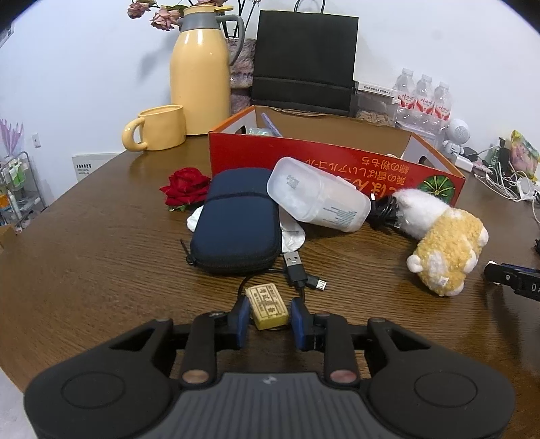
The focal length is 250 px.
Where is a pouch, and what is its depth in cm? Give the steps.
Location: (236, 223)
Edge pixels: (198, 220), (279, 222)
Size in the image = √((279 − 198)² + (222 − 220)²) = 81 px
Real size ≈ 6.8 cm
Depth = focal length × real size ÷ size in the image = 250 × 6.8 ÷ 81 = 21.0 cm
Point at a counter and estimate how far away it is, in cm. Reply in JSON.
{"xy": [84, 257], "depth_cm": 20.3}
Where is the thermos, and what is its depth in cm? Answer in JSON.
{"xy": [199, 74], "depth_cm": 41.7}
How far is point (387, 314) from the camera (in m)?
0.18
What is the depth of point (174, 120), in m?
0.42
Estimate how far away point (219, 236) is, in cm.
18.9
